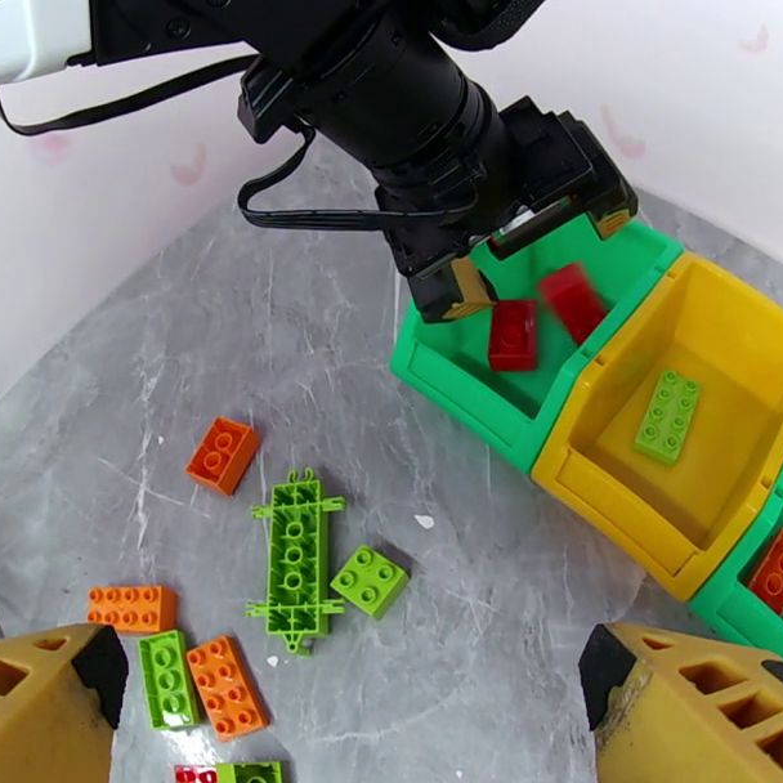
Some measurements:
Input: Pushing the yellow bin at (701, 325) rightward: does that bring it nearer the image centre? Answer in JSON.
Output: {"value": "no"}
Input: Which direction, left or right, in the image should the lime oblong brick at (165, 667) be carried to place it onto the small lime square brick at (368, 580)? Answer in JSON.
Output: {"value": "right"}
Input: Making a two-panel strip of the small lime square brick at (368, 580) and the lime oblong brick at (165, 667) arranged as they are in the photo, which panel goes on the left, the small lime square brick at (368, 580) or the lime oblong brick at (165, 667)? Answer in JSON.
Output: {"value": "the lime oblong brick"}
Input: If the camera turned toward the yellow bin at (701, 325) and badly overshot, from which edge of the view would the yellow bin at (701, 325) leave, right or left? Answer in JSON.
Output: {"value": "left"}
